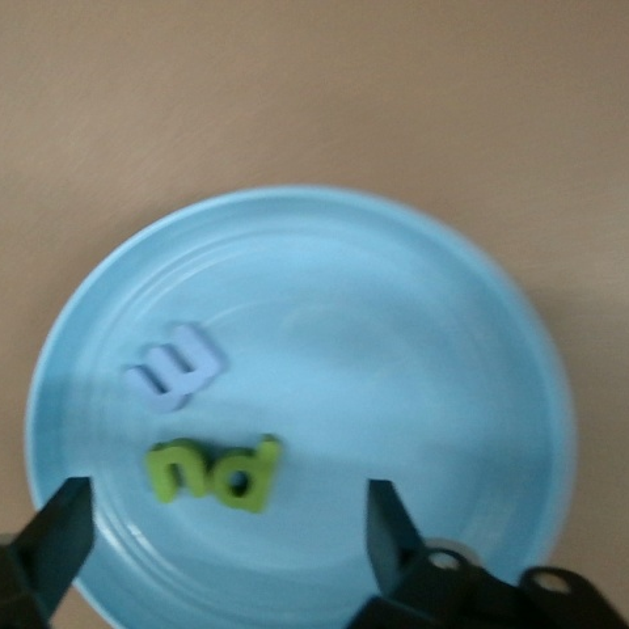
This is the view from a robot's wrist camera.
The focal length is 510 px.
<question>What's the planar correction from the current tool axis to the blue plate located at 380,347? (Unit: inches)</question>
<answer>2.3 inches right, then 1.9 inches up.</answer>
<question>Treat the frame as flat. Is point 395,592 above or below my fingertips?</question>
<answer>Below.</answer>
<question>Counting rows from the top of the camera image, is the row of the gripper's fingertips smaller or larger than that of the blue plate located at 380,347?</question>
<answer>Larger.</answer>
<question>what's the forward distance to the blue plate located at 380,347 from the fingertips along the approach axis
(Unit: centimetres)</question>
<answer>4.2 centimetres.</answer>
